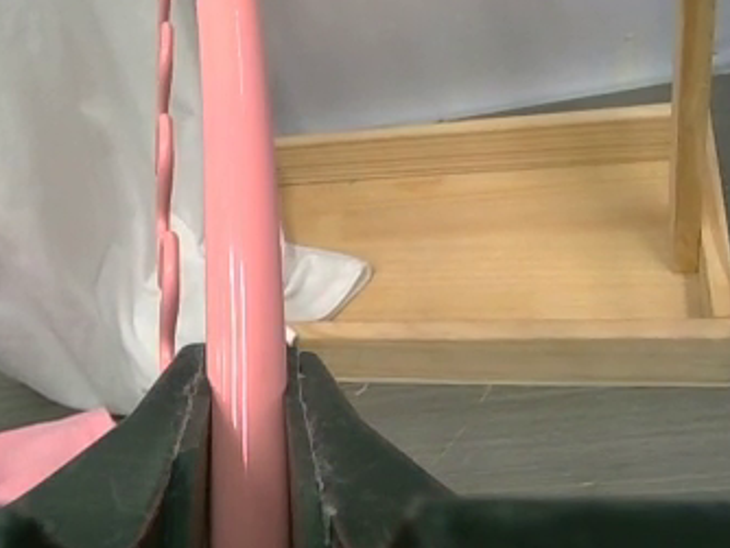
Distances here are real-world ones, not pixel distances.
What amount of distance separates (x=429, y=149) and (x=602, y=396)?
0.892 feet

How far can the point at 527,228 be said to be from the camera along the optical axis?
712mm

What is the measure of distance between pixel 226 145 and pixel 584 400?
504 mm

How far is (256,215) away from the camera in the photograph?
13.0 cm

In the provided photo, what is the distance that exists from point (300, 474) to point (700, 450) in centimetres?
52.1

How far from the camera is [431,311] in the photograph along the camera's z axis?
67.4 centimetres

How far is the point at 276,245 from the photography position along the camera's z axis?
131mm

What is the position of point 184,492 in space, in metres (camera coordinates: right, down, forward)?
(-0.019, 0.023, 0.087)

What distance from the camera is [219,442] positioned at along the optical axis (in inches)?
4.46

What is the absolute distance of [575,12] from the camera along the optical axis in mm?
793

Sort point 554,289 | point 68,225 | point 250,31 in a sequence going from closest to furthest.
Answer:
point 250,31 < point 68,225 < point 554,289

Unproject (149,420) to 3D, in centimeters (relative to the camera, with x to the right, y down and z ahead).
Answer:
(-2.7, 1.8, 10.5)

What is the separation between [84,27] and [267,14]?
245 mm

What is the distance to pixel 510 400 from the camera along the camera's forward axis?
0.61 metres

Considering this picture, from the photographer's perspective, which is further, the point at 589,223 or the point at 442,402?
the point at 589,223

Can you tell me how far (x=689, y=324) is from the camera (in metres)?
0.56

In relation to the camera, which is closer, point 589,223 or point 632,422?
point 632,422

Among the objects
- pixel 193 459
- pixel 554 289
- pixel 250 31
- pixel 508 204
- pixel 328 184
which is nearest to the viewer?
pixel 193 459

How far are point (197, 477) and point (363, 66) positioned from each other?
2.530ft

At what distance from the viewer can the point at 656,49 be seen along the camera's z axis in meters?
0.82

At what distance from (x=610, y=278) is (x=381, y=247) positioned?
0.604 feet

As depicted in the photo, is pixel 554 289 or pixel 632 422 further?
pixel 554 289

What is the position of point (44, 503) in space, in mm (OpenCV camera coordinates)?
(-30, 22, 78)
